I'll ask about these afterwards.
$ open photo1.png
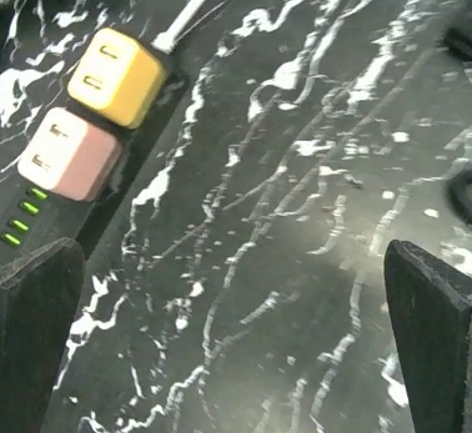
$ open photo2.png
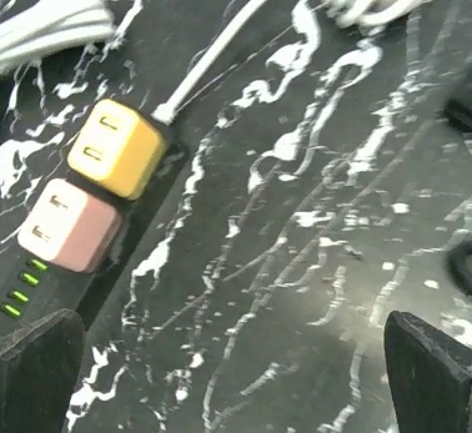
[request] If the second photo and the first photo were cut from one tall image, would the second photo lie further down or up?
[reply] up
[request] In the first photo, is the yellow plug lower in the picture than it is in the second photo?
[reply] no
